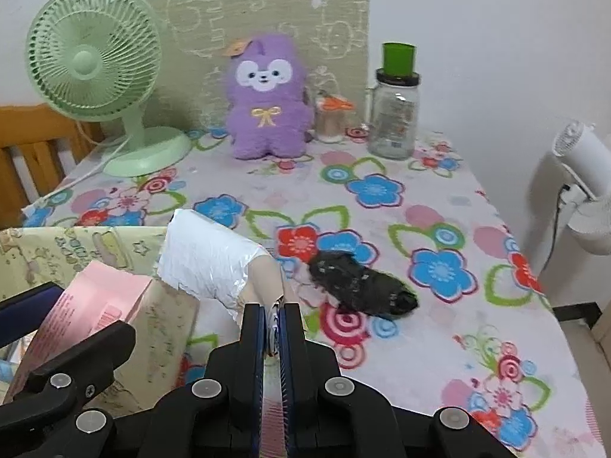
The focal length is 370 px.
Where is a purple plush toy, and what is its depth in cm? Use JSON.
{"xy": [269, 116], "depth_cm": 56.6}
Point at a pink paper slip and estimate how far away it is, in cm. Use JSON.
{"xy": [104, 294], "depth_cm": 15.5}
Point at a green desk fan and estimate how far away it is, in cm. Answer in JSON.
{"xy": [93, 52], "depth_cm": 42.0}
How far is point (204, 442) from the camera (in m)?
0.066
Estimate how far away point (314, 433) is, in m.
0.070
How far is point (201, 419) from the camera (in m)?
0.071
